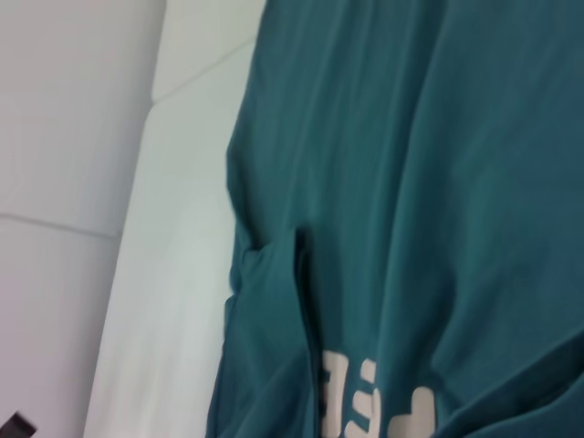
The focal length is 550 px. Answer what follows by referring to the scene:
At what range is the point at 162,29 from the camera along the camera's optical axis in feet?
2.894

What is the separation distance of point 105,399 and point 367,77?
57.1 cm

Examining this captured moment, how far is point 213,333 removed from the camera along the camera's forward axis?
1.757 ft

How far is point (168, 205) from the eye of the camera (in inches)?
27.77

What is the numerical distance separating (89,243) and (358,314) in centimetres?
61.0

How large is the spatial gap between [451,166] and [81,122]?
2.221ft

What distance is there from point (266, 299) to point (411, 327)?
155 mm

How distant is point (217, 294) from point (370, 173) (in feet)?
0.766

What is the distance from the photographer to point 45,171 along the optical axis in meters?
0.816

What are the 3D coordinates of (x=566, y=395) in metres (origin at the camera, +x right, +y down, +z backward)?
(0.115, 0.074, -0.238)

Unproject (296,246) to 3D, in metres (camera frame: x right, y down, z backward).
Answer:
(-0.001, 0.019, -0.410)

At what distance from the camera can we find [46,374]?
819 mm

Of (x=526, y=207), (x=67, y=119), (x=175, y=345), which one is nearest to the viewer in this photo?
(x=526, y=207)

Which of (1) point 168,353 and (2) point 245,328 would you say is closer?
(2) point 245,328

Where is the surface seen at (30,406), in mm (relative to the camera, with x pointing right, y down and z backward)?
(-385, 267, -805)

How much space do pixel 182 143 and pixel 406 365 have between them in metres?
0.491

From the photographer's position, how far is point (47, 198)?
819 mm

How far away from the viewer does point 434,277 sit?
0.309m

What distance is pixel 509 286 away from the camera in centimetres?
27.6

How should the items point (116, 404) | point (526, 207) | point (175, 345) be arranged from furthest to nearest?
1. point (116, 404)
2. point (175, 345)
3. point (526, 207)

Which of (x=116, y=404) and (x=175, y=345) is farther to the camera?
(x=116, y=404)

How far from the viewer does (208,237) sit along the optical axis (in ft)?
1.937

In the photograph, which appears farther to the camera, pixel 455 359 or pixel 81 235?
pixel 81 235
